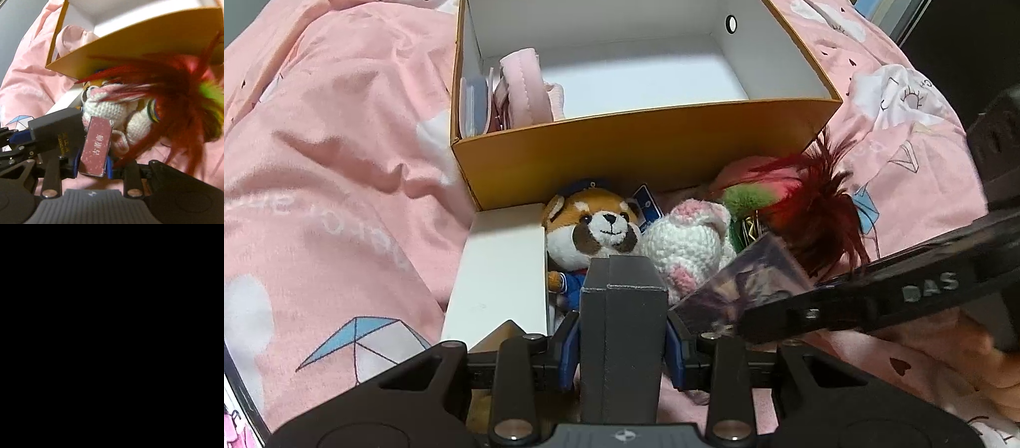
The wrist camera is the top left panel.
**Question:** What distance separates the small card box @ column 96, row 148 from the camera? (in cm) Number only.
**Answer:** 12.7

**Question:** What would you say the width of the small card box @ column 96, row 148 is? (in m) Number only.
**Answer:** 0.022

